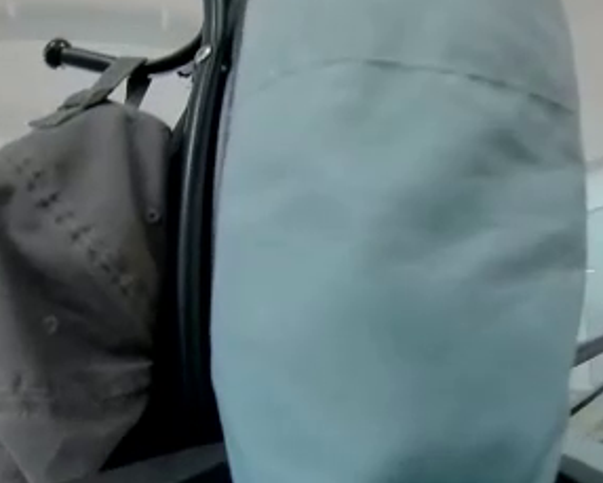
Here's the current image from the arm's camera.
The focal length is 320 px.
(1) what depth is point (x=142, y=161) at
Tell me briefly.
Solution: 152 millimeters or so.
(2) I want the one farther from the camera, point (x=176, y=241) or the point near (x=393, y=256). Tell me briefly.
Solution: The farther one is point (x=176, y=241).
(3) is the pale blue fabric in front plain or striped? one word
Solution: Plain
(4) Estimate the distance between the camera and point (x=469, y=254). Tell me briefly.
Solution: It's roughly 49 millimeters from the lens.
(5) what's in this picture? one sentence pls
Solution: A large pale blue fabric item fills much of the view, with a dark grey fabric bag hanging beside it on the left near a black tubular frame.
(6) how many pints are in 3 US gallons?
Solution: There are 24 US pints in 3 US gallons.
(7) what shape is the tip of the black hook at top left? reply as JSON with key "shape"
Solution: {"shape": "round"}
